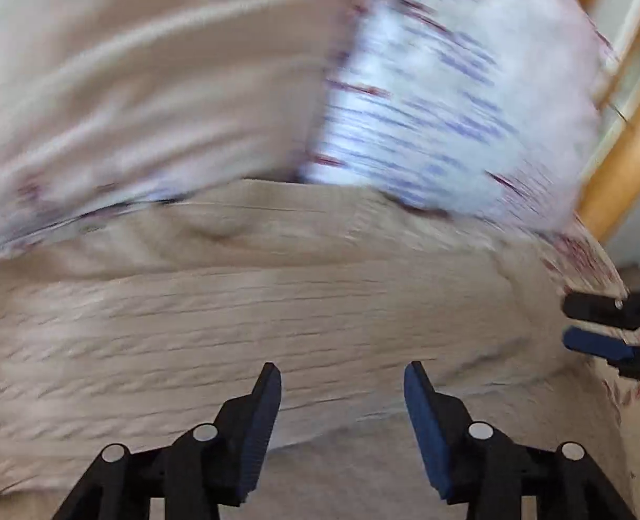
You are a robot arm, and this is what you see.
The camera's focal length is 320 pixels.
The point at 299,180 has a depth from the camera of 9 inches.
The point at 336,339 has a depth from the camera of 7 inches.
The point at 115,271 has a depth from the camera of 7 inches.
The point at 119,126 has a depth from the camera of 5 inches.
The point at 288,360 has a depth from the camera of 7 inches.
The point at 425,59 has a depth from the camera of 8 inches.
